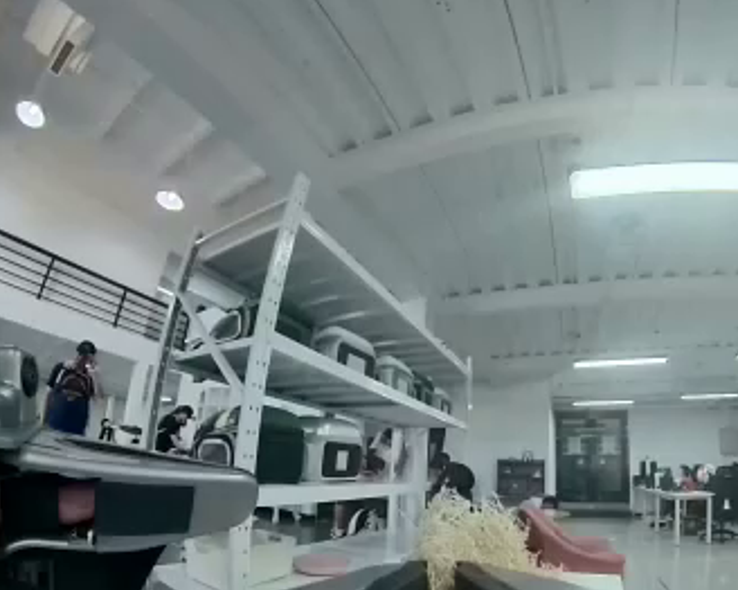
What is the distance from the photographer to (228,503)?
5.13 inches

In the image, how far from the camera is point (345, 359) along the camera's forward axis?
57.05 inches

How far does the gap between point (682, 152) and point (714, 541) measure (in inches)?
197.97

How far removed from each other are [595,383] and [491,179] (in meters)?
4.515

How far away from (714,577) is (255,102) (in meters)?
5.164

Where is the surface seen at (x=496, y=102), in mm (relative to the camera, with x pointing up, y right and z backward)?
(1057, 617, -1728)

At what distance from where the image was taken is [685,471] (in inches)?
140.35

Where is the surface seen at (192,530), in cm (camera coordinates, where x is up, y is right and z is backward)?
(-8.9, -7.8, -11.4)

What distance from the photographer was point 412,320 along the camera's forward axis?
5.848 feet

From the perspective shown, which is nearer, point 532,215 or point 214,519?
point 214,519

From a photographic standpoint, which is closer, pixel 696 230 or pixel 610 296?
pixel 696 230

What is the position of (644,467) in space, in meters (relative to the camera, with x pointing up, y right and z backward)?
(-2.662, 4.618, -4.012)

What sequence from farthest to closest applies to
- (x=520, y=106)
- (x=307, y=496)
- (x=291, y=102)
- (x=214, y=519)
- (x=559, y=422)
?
(x=559, y=422), (x=291, y=102), (x=520, y=106), (x=307, y=496), (x=214, y=519)

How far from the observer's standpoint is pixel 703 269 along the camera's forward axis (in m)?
2.261

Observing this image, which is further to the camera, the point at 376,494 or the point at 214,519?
the point at 376,494

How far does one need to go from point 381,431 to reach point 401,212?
6.603 ft

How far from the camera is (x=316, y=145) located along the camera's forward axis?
7.221 ft

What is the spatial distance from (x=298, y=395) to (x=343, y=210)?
135.3cm

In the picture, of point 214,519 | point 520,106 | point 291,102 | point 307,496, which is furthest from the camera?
point 291,102

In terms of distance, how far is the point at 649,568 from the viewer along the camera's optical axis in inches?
76.93

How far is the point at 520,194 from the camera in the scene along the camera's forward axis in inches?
88.79

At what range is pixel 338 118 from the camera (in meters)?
2.014

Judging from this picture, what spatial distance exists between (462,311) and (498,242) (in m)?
1.005
